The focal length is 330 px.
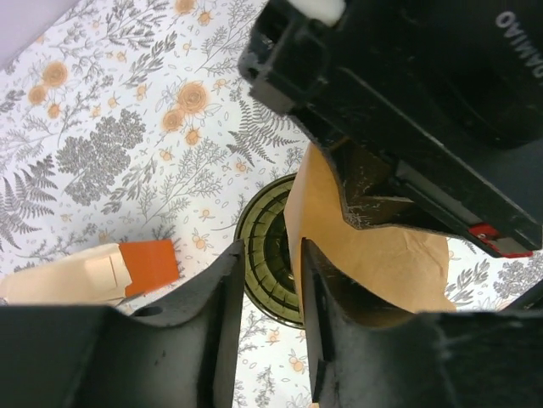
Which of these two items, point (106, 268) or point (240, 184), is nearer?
point (106, 268)

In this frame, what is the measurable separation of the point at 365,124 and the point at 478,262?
1.347 ft

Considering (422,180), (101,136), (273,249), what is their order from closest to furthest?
(422,180), (273,249), (101,136)

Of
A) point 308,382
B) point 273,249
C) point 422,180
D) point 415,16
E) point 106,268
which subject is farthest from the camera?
point 308,382

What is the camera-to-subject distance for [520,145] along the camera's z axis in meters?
0.079

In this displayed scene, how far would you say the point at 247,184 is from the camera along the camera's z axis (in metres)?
0.448

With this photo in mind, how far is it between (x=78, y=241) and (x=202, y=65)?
305mm

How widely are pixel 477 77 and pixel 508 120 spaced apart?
0.013 meters

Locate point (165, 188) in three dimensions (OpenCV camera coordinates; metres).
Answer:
(-0.155, -0.023, 0.461)

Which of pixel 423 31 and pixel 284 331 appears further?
pixel 284 331

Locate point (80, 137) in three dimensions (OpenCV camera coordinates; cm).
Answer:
(-28.7, -9.9, 48.2)

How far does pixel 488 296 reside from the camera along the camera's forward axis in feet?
1.318

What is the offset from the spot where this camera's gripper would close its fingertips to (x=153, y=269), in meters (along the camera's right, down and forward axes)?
(-0.141, 0.055, 0.237)

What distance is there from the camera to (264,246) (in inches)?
10.03

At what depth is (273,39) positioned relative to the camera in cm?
7.7

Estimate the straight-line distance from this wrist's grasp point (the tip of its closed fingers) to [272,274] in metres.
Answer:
0.110

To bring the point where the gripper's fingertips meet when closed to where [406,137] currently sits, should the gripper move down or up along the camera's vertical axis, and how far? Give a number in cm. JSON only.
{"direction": "up", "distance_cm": 3.5}

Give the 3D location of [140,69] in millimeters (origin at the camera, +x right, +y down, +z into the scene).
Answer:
(-197, -196, 478)

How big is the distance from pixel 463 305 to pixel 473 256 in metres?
0.061

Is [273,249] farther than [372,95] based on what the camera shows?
Yes

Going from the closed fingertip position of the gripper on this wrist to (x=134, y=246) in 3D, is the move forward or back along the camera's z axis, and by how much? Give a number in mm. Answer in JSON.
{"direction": "forward", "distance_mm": 206}

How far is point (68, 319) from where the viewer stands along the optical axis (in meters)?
0.033

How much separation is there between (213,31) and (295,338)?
0.434 metres

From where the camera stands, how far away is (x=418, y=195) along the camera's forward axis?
93 millimetres

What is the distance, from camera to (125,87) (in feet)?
1.572

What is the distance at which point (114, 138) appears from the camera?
47.5 cm

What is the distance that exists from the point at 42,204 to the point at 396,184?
539 millimetres
